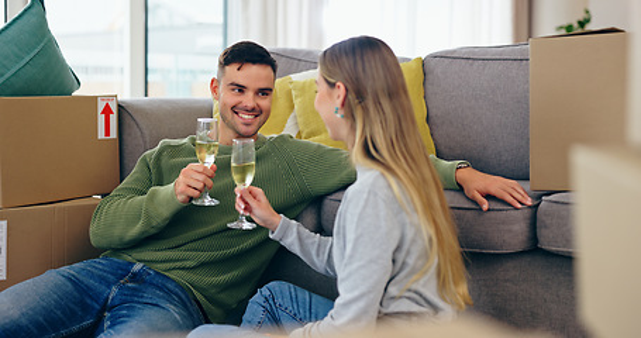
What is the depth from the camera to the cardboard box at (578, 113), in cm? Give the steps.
Opposite edges: (568, 35), (568, 190)
Real size across the line of sight ≈ 38.2 cm
Apparent size = 190 − 35 = 155 px
Focal length ≈ 660 px
Distance from the camera = focal length × real size / apparent size = 660 × 38.2 / 155 = 162.7 cm
